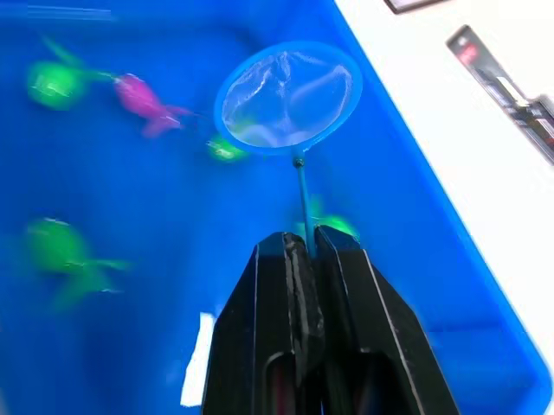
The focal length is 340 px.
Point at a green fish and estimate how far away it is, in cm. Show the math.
Pixel: (61, 251)
Opposite edges: (65, 223), (91, 292)
Apparent size = sqrt((91 - 65)^2 + (292 - 223)^2) = 74 px
Physical size: about 3.1 cm
Depth = focal length * physical size / apparent size = 340 * 3.1 / 74 = 14.2 cm
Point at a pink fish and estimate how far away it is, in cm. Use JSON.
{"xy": [135, 94], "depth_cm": 17.4}
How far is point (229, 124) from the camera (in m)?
0.170
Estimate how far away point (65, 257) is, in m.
0.134
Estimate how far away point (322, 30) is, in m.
0.204
